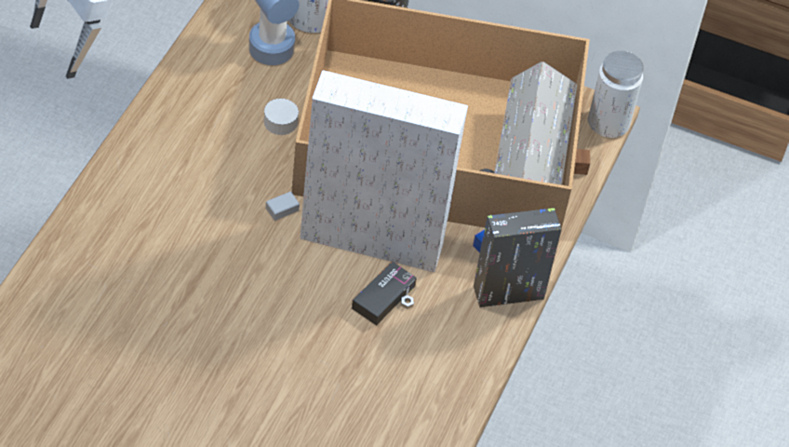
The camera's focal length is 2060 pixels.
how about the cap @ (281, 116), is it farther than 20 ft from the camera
no
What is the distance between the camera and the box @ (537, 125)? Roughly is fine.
10 ft
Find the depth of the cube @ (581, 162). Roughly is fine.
10 ft
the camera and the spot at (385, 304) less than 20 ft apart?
yes
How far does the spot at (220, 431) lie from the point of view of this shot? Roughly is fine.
9 ft
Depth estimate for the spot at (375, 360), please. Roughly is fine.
9 ft
